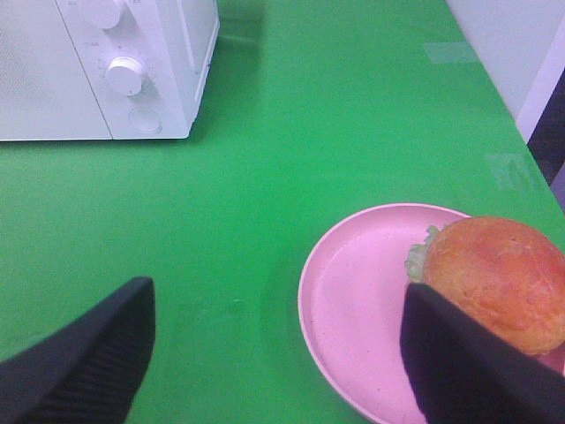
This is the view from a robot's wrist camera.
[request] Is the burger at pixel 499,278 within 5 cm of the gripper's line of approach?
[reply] no
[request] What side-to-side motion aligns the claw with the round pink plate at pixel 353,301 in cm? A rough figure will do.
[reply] 6 cm to the right
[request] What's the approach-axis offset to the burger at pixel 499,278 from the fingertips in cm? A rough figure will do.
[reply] about 11 cm
